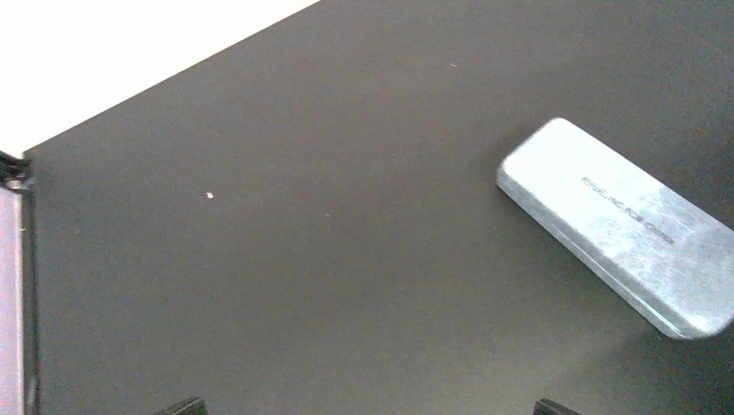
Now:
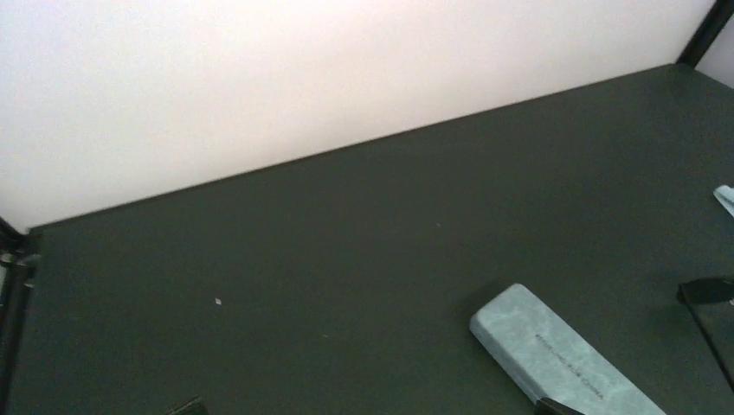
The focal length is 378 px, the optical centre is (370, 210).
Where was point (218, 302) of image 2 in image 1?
[210, 195]
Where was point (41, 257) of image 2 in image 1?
[37, 179]
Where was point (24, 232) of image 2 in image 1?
[20, 156]
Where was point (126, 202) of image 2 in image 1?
[104, 107]
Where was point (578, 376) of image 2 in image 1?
[640, 221]
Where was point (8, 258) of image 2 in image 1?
[14, 184]
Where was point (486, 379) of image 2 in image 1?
[520, 239]
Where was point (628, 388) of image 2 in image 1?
[711, 228]
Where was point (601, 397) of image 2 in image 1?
[671, 243]
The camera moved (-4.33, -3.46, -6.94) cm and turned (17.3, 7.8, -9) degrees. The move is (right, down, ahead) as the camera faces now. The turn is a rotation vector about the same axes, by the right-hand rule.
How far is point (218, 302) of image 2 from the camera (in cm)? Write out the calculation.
In image 1: (210, 195)
Lens distortion: small
Without the rotation = (210, 195) rotated by (-17.3, -7.8, 9) degrees = (135, 282)
Parallax in x = 135 - 218 = -83 px
Pixels from centre = 135 - 370 = -235 px
Depth = (focal length * move right - pixels from centre * move ahead) / parallax = (378 * (-4.33) - (-235) * (-6.94)) / (-83) = (-1636.74 - 1630.9) / (-83) = -3267.64 / (-83) = 39.4 cm
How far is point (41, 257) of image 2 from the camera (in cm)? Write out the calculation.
In image 1: (37, 179)
Lens distortion: small
Without the rotation = (37, 179) rotated by (-17.3, -7.8, 9) degrees = (-66, 233)
Parallax in x = -66 - 41 = -107 px
Pixels from centre = -66 - 370 = -436 px
Depth = (focal length * move right - pixels from centre * move ahead) / parallax = (378 * (-4.33) - (-436) * (-6.94)) / (-107) = (-1636.74 - 3025.84) / (-107) = -4662.58 / (-107) = 43.6 cm
